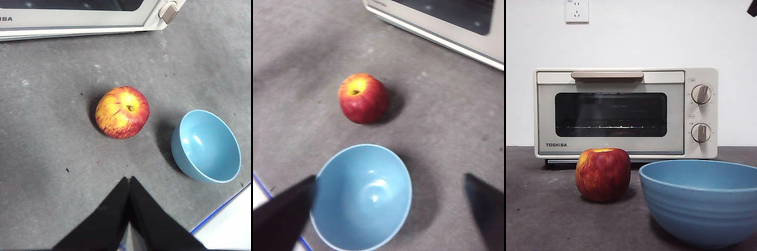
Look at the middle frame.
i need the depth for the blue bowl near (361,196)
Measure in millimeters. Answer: 319
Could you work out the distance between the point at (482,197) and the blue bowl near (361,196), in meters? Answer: 0.238
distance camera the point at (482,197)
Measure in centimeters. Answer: 10.0
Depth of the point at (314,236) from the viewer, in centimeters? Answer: 32.0
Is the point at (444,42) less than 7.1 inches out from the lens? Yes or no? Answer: No
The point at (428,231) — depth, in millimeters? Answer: 281
